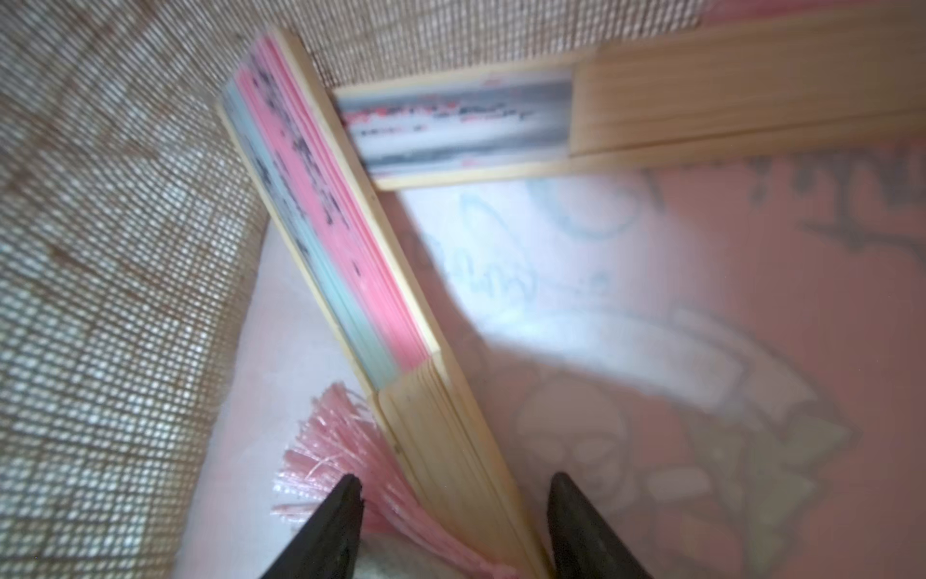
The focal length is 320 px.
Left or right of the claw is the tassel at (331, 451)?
Left
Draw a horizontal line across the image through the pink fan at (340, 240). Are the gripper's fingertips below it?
Yes
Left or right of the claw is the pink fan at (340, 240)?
Left
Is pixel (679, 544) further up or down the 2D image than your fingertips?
Down
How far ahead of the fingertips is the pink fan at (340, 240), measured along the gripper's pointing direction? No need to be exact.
Around 0.04 meters
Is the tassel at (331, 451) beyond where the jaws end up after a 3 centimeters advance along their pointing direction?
No
